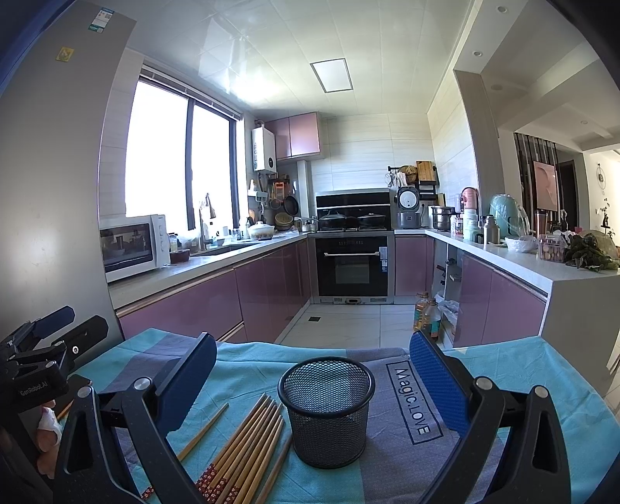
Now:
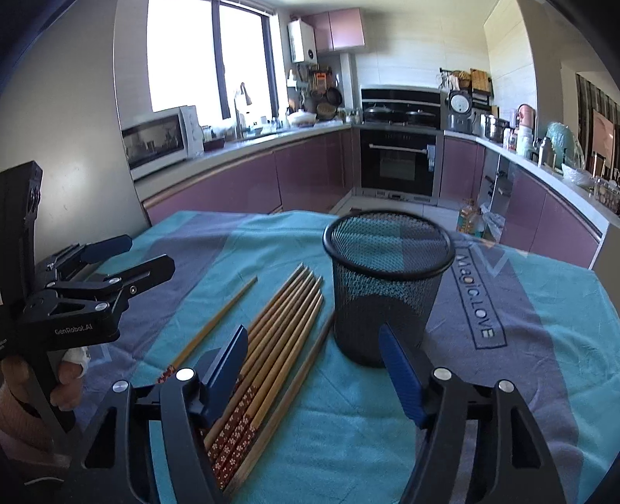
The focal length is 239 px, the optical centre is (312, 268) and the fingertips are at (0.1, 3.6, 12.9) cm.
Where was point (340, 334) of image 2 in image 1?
[299, 448]
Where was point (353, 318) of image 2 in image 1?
[306, 438]
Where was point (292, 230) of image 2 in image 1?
[254, 361]
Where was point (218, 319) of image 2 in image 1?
[199, 437]
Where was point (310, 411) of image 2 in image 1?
[281, 502]
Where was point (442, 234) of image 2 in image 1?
[367, 374]
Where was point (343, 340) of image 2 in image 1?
[302, 452]
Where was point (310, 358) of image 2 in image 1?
[277, 467]
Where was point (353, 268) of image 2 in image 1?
[301, 412]
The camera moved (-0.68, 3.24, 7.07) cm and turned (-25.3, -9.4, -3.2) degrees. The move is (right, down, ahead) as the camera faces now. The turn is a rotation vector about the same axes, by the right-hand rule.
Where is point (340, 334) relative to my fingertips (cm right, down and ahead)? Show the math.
Same point in image 1: (299, 448)
Lens distortion: too large to triangulate
Estimated depth ≈ 17.2 cm
Right of the camera ≈ 2.1 cm
Down from the camera ≈ 4.9 cm
Offset = (right, down, depth) - fingertips = (2.1, 4.9, 17.2) - (0.1, 3.6, 12.9) = (2.0, 1.3, 4.3) cm
Is that point where the fingertips would close? no
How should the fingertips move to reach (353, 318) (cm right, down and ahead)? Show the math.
Same point in image 1: (306, 438)
Lens distortion: too large to triangulate
Estimated depth ≈ 15.3 cm
Right of the camera = (x - centre x) * depth / focal length = (353 - 312) * 15.3 / 239 = 2.6 cm
Down from the camera = (y - centre y) * depth / focal length = (318 - 268) * 15.3 / 239 = 3.2 cm
Offset = (right, down, depth) - fingertips = (2.6, 3.2, 15.3) - (0.1, 3.6, 12.9) = (2.5, -0.4, 2.4) cm
Is that point where the fingertips would close? no
